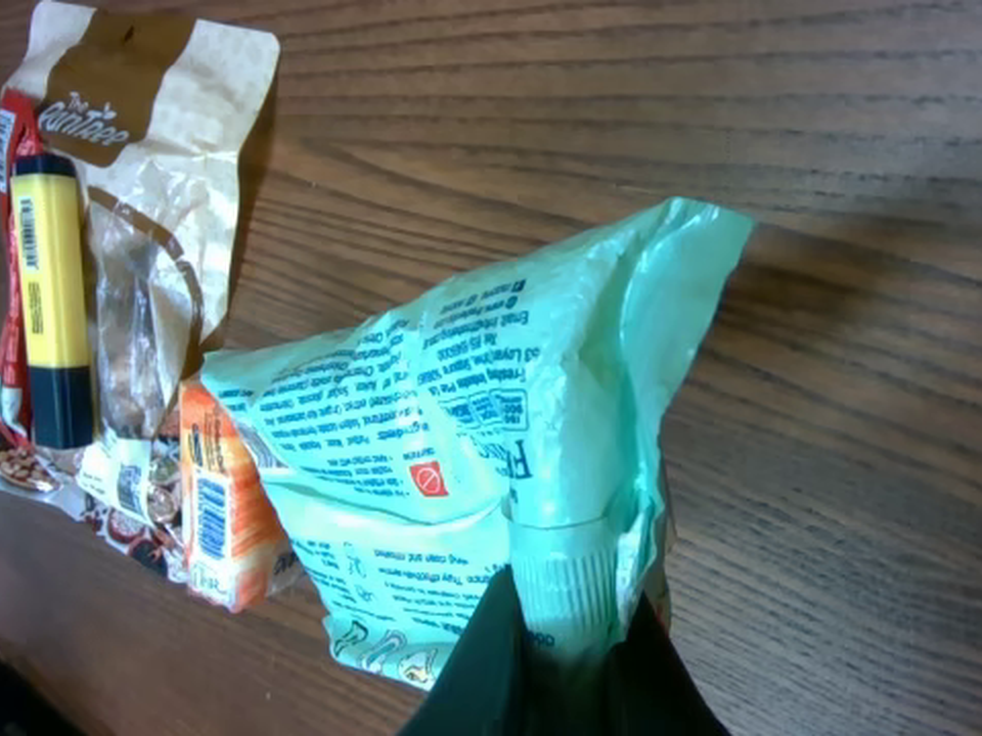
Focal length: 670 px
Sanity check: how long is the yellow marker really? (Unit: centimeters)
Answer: Approximately 11.5cm
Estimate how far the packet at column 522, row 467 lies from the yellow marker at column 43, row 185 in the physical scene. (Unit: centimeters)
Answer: Approximately 27.9cm
